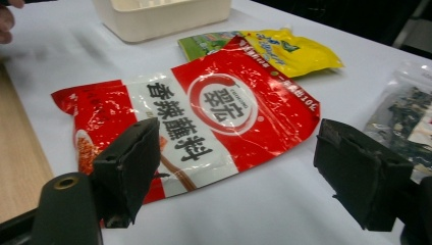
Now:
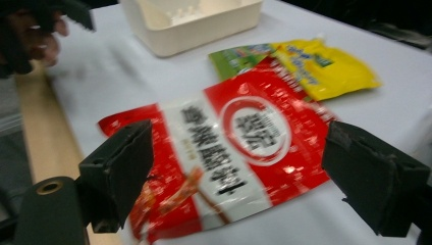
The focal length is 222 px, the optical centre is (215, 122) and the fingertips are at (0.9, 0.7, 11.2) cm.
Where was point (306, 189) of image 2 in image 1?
[273, 156]
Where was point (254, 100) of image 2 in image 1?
[222, 77]
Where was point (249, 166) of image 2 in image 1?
[215, 136]
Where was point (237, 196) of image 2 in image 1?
[202, 163]
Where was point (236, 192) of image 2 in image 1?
[201, 159]
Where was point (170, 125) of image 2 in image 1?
[133, 98]
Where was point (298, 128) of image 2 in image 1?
[266, 101]
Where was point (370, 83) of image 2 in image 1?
[334, 63]
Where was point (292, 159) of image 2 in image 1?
[260, 129]
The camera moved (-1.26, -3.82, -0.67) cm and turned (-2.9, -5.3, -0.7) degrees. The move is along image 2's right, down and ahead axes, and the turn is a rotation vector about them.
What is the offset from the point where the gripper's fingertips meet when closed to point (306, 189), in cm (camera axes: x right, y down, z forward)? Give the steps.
In image 1: (273, 156)
Lens distortion: small
With the camera's turn undone = (273, 156) rotated by (2.9, 5.3, 0.7) degrees = (295, 146)
Shift in y = 146 - 189 = -43 px
Pixels from centre = 146 - 122 = 24 px
Depth = (focal length · move down - pixels from centre · move ahead) / shift = (222 · (-3.82) - 24 · (-0.67)) / (-43) = (-848.04 - (-16.08)) / (-43) = -831.96 / (-43) = 19.3 cm
Right of the camera = (x - centre x) · depth / focal length = (306 - 215) · 19.3 / 222 = 7.9 cm
Down from the camera = (y - centre y) · depth / focal length = (189 - 122) · 19.3 / 222 = 5.8 cm
Offset = (right, down, depth) - fingertips = (7.9, 5.8, 19.3) - (0.9, 0.7, 11.2) = (7.0, 5.1, 8.1) cm
Would closing now pinch that exact spot? no
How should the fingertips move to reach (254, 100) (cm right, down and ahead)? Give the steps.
In image 1: (222, 77)
Lens distortion: small
With the camera's turn undone = (222, 77) rotated by (2.9, 5.3, 0.7) degrees = (244, 65)
Shift in y = 65 - 100 = -35 px
Pixels from centre = 65 - 122 = -57 px
Depth = (focal length · move down - pixels from centre · move ahead) / shift = (222 · (-3.82) - (-57) · (-0.67)) / (-35) = (-848.04 - 38.19) / (-35) = -886.23 / (-35) = 25.3 cm
Right of the camera = (x - centre x) · depth / focal length = (254 - 215) · 25.3 / 222 = 4.4 cm
Down from the camera = (y - centre y) · depth / focal length = (100 - 122) · 25.3 / 222 = -2.5 cm
Offset = (right, down, depth) - fingertips = (4.4, -2.5, 25.3) - (0.9, 0.7, 11.2) = (3.5, -3.2, 14.1) cm
Would closing now pinch that exact spot? no
